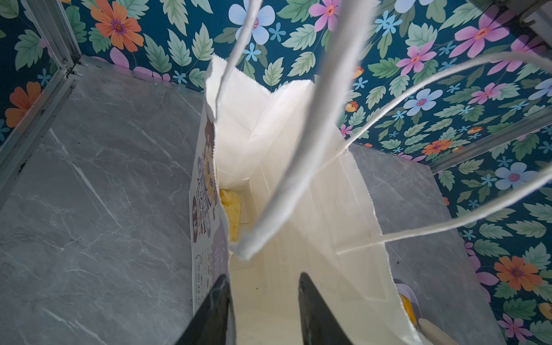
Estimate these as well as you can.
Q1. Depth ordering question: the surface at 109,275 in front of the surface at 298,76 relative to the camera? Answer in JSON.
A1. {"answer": true}

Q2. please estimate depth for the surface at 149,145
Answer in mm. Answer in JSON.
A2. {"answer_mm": 379}

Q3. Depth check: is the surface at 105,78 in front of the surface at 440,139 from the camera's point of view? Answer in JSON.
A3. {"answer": true}

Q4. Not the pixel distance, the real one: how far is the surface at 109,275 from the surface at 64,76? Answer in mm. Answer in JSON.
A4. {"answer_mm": 404}

